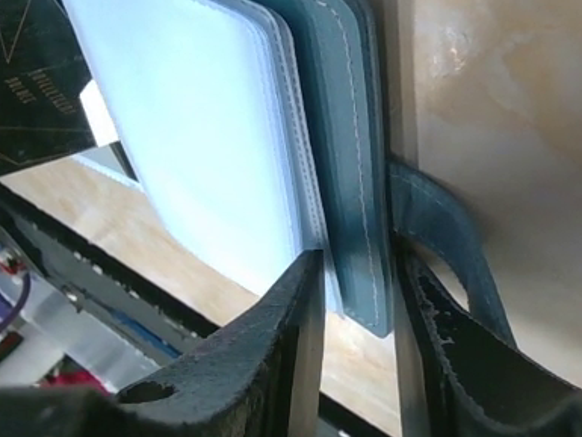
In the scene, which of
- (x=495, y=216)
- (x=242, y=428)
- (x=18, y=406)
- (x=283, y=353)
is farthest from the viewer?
(x=495, y=216)

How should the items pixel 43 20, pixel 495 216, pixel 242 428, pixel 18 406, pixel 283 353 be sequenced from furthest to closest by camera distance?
pixel 43 20
pixel 495 216
pixel 283 353
pixel 242 428
pixel 18 406

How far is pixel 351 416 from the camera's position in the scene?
0.967ft

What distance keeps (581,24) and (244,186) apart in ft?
0.274

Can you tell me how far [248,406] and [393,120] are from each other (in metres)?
0.061

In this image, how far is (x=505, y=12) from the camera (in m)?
0.081

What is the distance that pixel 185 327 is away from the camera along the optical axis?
1.217 feet

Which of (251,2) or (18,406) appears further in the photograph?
(251,2)

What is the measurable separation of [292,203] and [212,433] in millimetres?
82

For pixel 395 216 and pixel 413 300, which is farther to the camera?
pixel 395 216

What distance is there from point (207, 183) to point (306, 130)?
4.3 cm

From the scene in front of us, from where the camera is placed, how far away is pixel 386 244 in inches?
5.35

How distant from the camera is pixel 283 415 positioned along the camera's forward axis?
0.312 ft

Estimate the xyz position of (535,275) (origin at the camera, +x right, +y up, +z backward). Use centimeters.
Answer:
(4.7, -1.1, -12.0)

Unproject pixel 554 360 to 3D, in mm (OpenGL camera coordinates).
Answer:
(58, -31, -139)

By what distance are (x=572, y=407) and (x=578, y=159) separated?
0.065m

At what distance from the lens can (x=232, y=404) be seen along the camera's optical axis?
6.9cm

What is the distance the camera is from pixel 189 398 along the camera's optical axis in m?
0.073

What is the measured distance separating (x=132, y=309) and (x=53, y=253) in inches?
2.97

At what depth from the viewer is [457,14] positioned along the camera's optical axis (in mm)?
87

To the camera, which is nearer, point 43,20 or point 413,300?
point 413,300

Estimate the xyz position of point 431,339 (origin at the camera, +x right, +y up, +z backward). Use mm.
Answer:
(20, -17, -94)

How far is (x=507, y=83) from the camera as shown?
9.0 centimetres
